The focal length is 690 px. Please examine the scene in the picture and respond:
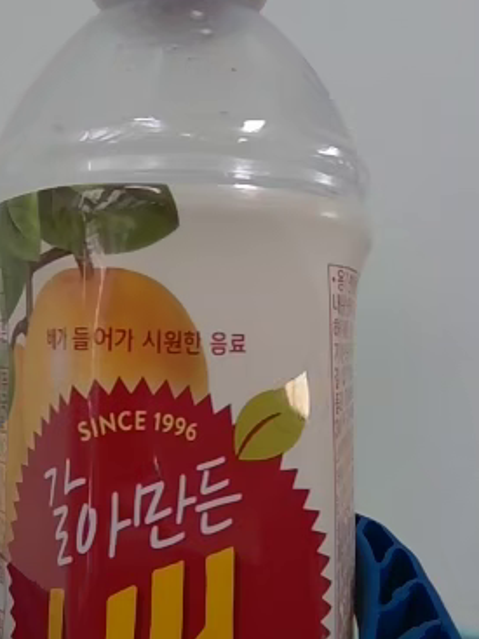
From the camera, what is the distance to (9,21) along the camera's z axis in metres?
0.359

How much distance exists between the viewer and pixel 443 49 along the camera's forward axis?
1.480ft

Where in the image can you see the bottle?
(175, 462)

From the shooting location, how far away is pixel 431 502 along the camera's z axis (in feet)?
1.537

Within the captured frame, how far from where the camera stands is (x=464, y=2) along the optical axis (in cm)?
45.5
